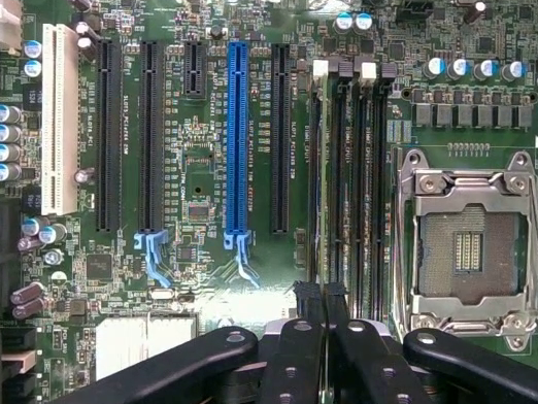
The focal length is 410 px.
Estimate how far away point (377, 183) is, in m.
0.202
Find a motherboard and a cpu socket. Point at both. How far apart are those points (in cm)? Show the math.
Motherboard: pixel (244, 133), depth: about 19.5 cm
Cpu socket: pixel (468, 272), depth: about 20.4 cm
Gap across the image: about 13.1 cm
Depth gap = 20.4 - 19.5 = 0.9 cm
Distance = sqrt(gap across the image^2 + depth gap^2) = sqrt(13.1^2 + 0.9^2) = 13.1 cm
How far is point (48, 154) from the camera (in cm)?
18.2
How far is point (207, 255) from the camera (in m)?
0.199
